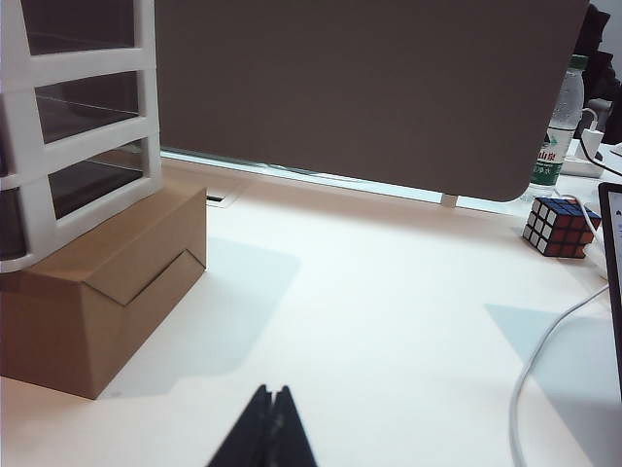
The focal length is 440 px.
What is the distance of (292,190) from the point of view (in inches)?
26.47

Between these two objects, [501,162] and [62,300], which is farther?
[501,162]

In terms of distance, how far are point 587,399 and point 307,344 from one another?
0.732ft

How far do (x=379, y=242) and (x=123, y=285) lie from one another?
32.6 centimetres

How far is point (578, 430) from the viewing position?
318mm

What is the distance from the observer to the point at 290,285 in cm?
44.0

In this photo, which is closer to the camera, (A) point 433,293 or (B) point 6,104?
(B) point 6,104

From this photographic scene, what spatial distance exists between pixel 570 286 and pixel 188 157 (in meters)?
0.580

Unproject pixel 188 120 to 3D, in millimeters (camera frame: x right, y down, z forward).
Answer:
(-195, -169, 671)

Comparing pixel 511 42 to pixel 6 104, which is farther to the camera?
pixel 511 42

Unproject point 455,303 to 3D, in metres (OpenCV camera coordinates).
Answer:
(0.140, 0.072, 0.448)

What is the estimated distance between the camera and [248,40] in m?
0.602

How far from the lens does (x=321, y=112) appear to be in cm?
62.8

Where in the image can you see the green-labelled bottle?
[556,127]

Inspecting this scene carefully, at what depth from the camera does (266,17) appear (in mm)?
584

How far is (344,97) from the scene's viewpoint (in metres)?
0.613

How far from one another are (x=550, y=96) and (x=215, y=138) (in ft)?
1.537

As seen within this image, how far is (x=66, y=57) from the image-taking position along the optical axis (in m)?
0.257
